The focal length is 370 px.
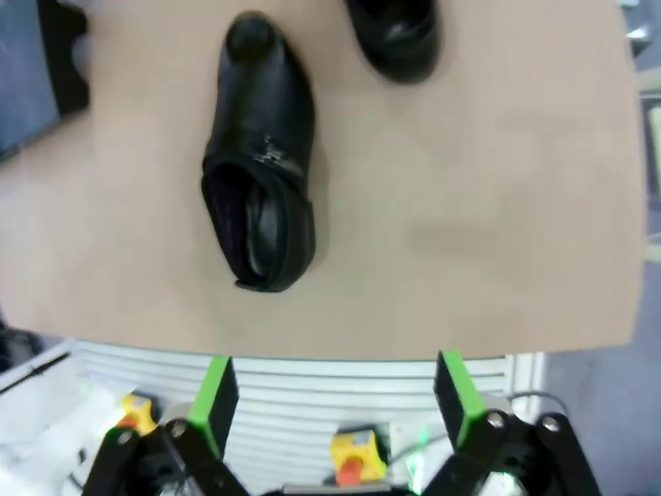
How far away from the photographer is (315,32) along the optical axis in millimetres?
329

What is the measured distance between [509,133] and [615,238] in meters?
0.153

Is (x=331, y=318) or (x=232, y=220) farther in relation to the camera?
(x=331, y=318)

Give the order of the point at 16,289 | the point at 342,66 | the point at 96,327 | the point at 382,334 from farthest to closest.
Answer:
the point at 16,289 → the point at 96,327 → the point at 382,334 → the point at 342,66

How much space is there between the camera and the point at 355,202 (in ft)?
1.196

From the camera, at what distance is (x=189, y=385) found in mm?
685

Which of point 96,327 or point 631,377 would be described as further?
point 631,377

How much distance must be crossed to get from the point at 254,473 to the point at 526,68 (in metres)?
0.846

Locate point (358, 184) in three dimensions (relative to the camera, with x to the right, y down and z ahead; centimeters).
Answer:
(2.7, -6.9, 35.9)

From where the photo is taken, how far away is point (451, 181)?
33.4 centimetres

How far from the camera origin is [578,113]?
0.282 metres

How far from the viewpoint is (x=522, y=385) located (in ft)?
1.628

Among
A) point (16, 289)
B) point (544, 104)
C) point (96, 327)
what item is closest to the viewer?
point (544, 104)

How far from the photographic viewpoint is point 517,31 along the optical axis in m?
0.278

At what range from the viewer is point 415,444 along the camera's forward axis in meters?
0.552

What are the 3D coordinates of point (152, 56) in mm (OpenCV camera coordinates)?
(-221, -247, 382)

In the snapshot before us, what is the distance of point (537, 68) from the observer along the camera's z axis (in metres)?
0.283

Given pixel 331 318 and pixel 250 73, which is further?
pixel 331 318

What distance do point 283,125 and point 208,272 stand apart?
8.23 inches

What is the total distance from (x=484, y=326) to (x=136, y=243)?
43.8 centimetres

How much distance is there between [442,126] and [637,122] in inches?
8.23

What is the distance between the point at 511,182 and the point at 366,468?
0.480 meters

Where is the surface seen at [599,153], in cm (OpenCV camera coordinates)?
(25.8, -9.8, 28.5)
